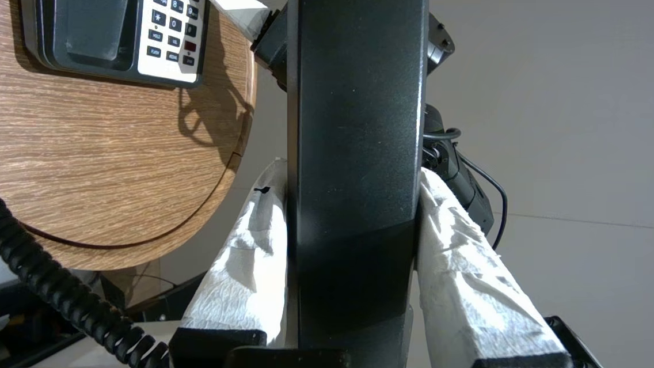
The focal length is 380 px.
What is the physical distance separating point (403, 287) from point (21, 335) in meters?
0.734

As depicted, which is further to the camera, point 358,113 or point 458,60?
point 458,60

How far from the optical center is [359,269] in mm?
119

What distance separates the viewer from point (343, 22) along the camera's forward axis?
0.350 ft

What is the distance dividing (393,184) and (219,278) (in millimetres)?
58

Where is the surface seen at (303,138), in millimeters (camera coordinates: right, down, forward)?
(-7, -13, 111)

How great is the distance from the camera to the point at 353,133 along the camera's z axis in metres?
0.112

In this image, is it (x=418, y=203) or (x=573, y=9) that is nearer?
(x=418, y=203)

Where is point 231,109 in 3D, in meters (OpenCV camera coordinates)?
(-0.127, -0.098, 0.485)

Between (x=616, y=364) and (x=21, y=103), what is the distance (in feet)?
3.519

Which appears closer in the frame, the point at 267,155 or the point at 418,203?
the point at 418,203

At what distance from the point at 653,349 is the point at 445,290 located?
980 mm

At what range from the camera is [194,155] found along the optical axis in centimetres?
41.7

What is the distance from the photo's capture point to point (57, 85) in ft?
0.849

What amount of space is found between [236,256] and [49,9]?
233mm

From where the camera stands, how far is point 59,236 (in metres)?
0.266

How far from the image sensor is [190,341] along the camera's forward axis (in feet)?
0.244

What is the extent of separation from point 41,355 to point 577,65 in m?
1.034

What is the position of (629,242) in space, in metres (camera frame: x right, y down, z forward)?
(0.613, 0.120, 0.771)

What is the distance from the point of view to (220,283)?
3.45 inches

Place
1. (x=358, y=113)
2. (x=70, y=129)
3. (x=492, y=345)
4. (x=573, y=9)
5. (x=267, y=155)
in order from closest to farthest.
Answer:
1. (x=492, y=345)
2. (x=358, y=113)
3. (x=70, y=129)
4. (x=573, y=9)
5. (x=267, y=155)

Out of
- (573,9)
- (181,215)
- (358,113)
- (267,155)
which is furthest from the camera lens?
(267,155)

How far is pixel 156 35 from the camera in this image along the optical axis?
29.9 cm
